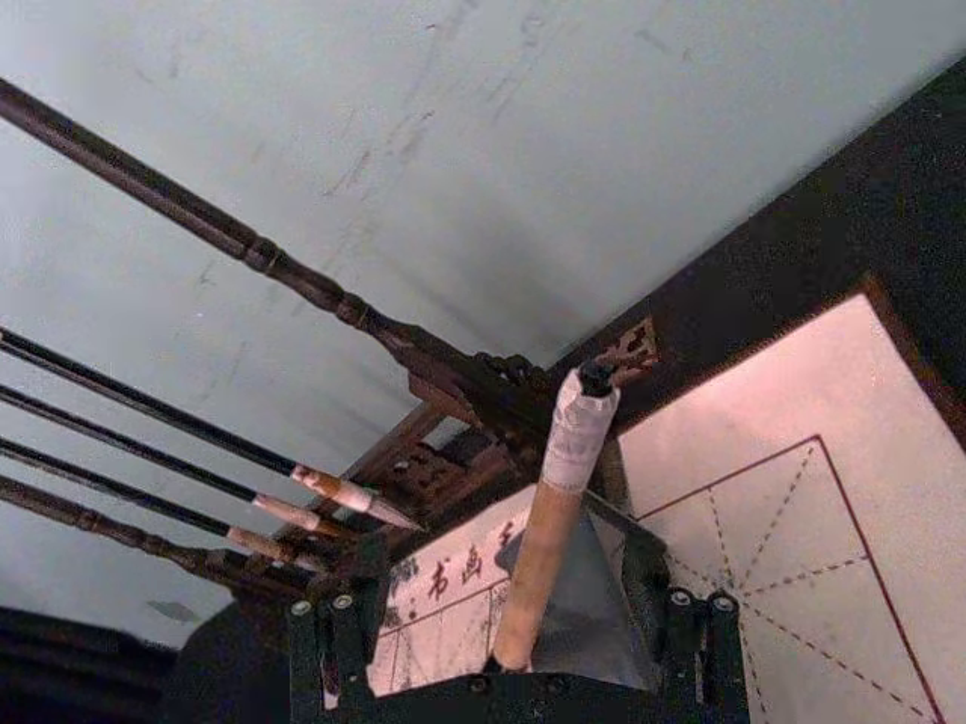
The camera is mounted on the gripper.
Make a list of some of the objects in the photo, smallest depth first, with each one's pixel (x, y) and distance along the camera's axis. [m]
calligraphy practice sheet: [814, 481]; 0.224 m
calligraphy brush: [361, 500]; 0.315 m
calligraphy practice sheet: [446, 601]; 0.382 m

